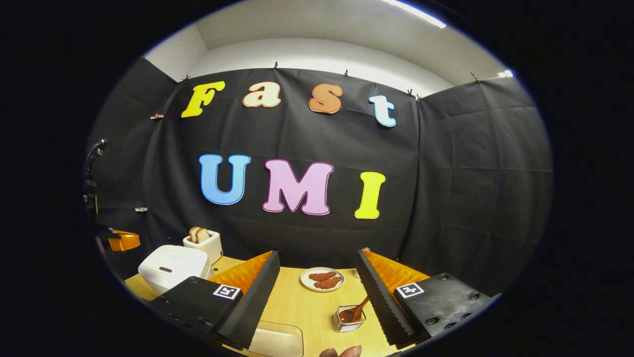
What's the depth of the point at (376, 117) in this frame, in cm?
91.1 centimeters
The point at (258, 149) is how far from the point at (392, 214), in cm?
90.4 centimeters
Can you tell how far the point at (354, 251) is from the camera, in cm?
85.3 centimeters
